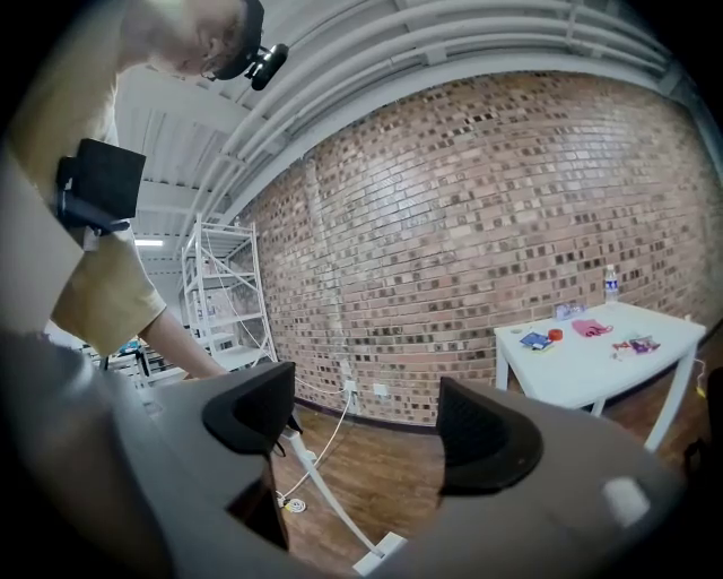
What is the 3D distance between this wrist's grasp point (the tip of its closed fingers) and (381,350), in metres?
1.033

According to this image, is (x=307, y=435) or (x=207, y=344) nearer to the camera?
(x=307, y=435)

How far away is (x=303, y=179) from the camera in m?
1.295

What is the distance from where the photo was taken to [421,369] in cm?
94.0

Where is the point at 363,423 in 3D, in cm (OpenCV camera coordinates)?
(0.7, 112.9, 114.7)

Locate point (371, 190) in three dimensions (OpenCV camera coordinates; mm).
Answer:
(56, -598, 1022)

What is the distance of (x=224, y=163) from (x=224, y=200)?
950mm

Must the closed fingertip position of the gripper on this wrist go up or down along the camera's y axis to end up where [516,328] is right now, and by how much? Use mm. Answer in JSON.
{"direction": "down", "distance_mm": 169}

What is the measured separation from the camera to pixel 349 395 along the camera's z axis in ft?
3.956

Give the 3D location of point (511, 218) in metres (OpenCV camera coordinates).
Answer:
(0.754, -0.326, 0.672)

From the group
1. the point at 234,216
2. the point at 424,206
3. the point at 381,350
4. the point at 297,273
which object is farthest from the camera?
the point at 234,216

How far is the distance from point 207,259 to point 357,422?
211.9 centimetres

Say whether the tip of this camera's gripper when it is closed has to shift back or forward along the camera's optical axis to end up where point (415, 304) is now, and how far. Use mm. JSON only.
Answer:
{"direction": "forward", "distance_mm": 838}

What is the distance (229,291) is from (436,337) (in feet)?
8.647

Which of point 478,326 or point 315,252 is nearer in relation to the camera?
point 478,326

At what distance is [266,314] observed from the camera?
5.210ft

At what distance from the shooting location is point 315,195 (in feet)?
4.052

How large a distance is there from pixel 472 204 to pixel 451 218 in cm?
14.1

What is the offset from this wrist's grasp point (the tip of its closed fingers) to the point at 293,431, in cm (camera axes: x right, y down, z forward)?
(-15.3, 28.9, 19.8)

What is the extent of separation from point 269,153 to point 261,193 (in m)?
0.480

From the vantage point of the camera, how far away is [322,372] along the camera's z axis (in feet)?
4.329

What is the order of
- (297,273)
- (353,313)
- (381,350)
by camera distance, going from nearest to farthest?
1. (381,350)
2. (353,313)
3. (297,273)

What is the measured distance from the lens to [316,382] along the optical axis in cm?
136.4

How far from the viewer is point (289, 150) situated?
53.40 inches

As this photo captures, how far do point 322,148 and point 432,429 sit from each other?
2274 mm

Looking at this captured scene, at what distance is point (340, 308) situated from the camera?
3.896 ft

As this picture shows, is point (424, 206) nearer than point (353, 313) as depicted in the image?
Yes
